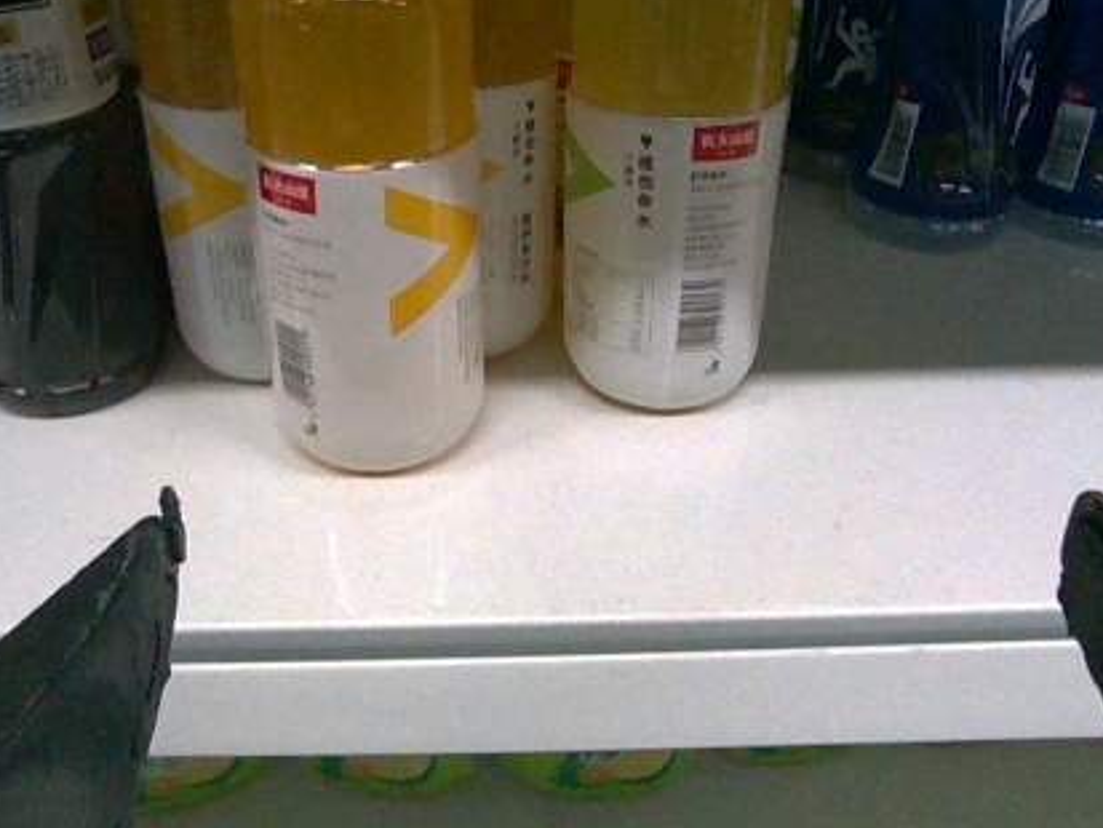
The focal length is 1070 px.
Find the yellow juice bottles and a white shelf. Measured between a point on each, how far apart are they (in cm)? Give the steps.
Yellow juice bottles: pixel (359, 142), depth ≈ 26.8 cm
White shelf: pixel (893, 479), depth ≈ 31.9 cm
Difference in the image plane ≈ 17.9 cm
Depth difference = 31.9 - 26.8 = 5.1 cm
Distance = sqrt(difference in the image plane^2 + depth difference^2) = sqrt(17.9^2 + 5.1^2) = 18.6 cm
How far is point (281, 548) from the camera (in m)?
0.29
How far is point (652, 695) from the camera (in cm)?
28.1
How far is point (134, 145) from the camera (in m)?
0.33
